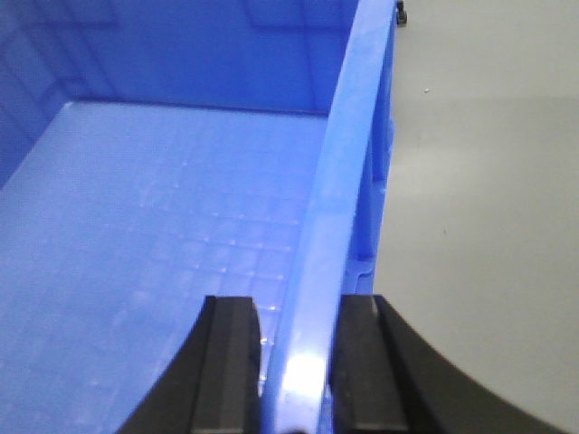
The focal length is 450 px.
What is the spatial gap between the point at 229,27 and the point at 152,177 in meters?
0.132

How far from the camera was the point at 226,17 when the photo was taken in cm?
34.4

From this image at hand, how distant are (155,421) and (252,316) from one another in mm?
38

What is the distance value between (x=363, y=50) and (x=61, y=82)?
35.7cm

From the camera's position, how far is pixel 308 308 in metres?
0.104

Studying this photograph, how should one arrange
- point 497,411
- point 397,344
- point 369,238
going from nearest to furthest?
point 497,411
point 397,344
point 369,238

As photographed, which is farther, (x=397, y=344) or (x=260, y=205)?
(x=260, y=205)

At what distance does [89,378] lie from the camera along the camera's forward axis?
274mm

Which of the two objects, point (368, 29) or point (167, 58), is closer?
point (368, 29)

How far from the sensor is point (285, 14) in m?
0.345

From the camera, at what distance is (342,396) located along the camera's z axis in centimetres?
8.9

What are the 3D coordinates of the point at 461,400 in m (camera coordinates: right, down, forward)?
(0.028, 0.032, 0.071)

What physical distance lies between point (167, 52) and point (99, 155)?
0.340ft

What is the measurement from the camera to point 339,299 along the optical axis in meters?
0.112

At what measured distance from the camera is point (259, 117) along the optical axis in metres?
0.360

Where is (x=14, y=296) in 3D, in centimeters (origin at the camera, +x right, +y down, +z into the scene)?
(-19.0, 6.6, 31.3)

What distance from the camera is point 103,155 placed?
379 mm

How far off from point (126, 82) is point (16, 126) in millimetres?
104

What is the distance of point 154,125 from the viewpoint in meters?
0.379

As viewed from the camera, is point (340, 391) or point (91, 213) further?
point (91, 213)

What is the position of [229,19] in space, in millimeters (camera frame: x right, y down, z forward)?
(-43, -137, 336)

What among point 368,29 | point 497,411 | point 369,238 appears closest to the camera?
point 497,411

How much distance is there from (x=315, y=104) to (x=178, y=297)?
18.1 cm
